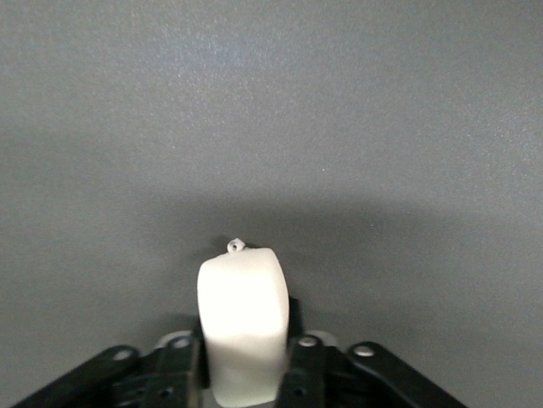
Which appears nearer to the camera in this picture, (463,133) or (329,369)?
(329,369)

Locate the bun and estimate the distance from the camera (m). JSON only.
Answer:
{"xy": [241, 328], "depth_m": 0.119}

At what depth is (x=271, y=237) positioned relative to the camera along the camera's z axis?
0.497 feet

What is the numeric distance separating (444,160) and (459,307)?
0.237ft

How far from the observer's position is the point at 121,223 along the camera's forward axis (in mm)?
149

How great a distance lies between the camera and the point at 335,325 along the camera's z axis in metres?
0.16

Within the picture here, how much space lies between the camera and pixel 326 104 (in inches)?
5.61

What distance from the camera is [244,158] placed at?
14.5cm

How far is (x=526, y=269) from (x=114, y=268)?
196 millimetres

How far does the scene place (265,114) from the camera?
14.3 cm

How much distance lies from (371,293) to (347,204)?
4.5cm

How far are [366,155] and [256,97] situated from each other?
5.5 cm

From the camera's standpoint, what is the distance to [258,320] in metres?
0.12

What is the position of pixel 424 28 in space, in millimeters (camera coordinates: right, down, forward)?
(64, -76, 138)

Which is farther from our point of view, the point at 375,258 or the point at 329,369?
the point at 375,258

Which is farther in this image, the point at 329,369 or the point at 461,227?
the point at 461,227

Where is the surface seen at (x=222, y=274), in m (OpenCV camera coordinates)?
(-0.020, 0.026, 0.127)

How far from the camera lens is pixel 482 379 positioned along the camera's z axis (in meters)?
0.17
